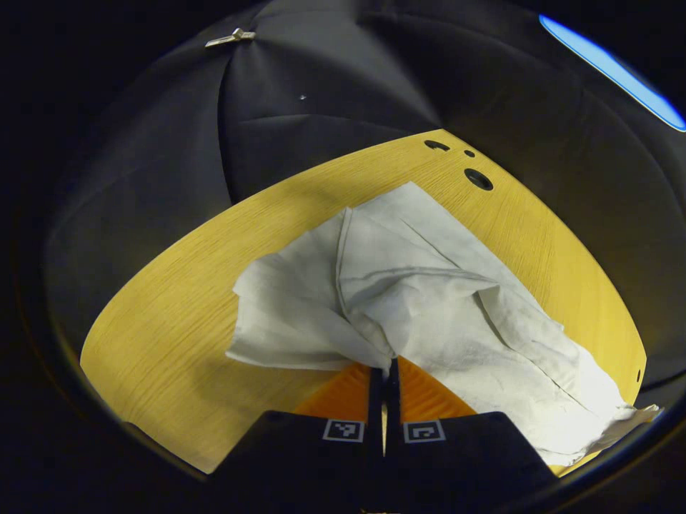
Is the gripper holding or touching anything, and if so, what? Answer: The gripper is pinching part of a white cloth.
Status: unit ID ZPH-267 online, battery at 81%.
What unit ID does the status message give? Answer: The unit ID is ZPH-267.
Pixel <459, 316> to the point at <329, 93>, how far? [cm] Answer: Roughly 51.9 centimetres in a straight line.
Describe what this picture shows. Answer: A gripper with orange parts reaches over a crumpled white cloth on a light wooden table with dark material around it.
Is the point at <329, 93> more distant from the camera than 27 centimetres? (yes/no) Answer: Yes.
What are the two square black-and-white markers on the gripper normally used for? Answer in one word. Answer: Tracking
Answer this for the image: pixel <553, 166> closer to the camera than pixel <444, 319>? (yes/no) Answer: No.
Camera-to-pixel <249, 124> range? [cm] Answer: Approximately 40.8 centimetres.
